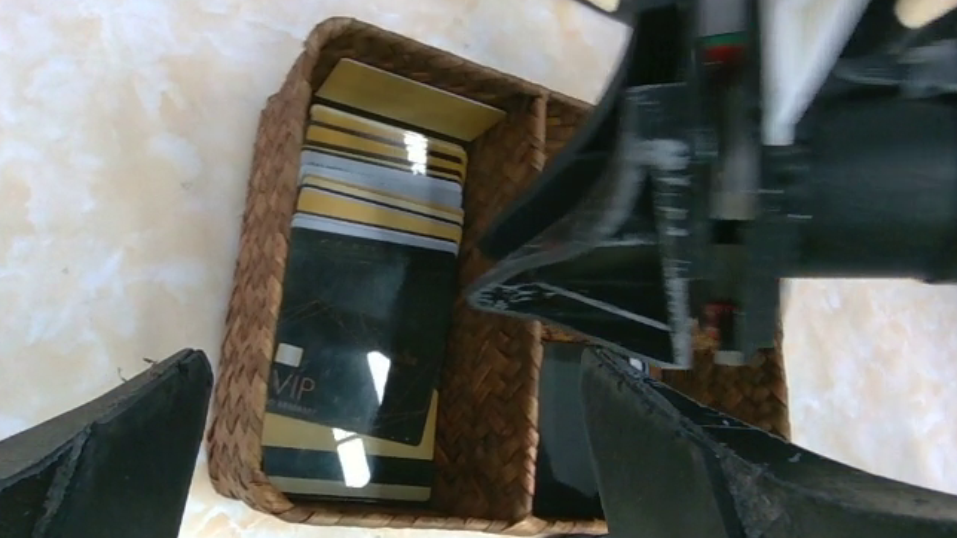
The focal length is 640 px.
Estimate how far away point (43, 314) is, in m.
0.26
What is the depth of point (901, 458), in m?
0.47
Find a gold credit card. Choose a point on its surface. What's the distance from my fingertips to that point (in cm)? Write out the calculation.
Where the fingertips would meet: at (392, 367), depth: about 14.9 cm
Gold credit card: at (357, 86), depth: about 29.4 cm
Forward = object depth - fingertip depth = 29.4 - 14.9 = 14.5 cm
Right of the fingertips: about -1.6 cm
Down from the fingertips: about -11.0 cm
Distance = sqrt(forward^2 + right^2 + down^2) = sqrt(14.5^2 + (-1.6)^2 + (-11.0)^2) = 18.3 cm
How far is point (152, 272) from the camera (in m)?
0.28
